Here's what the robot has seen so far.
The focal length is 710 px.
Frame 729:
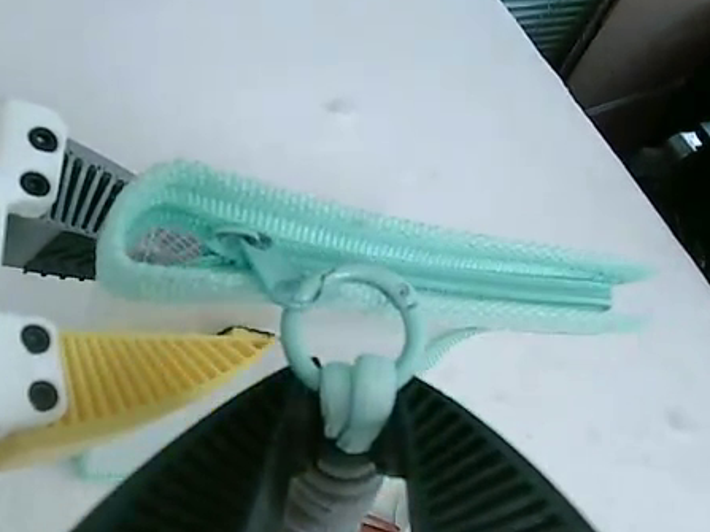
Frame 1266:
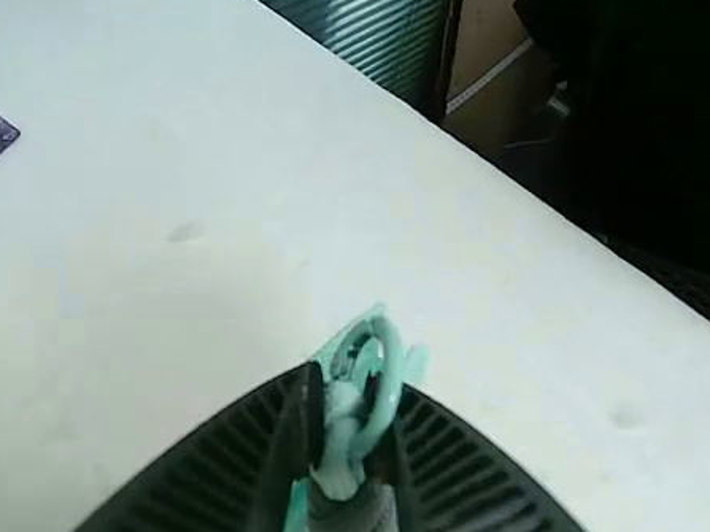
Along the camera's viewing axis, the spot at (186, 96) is 0.507 m out.
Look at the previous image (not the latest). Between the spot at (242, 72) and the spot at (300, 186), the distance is 0.087 m.
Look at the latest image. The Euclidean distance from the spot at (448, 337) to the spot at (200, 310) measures 0.142 m.
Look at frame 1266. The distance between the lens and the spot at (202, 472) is 0.103 m.
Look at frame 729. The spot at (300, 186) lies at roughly 0.407 m from the camera.
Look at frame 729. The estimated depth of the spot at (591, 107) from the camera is 1.295 m.
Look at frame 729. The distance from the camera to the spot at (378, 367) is 0.129 m.
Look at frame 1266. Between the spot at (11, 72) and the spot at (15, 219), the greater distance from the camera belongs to the spot at (11, 72).
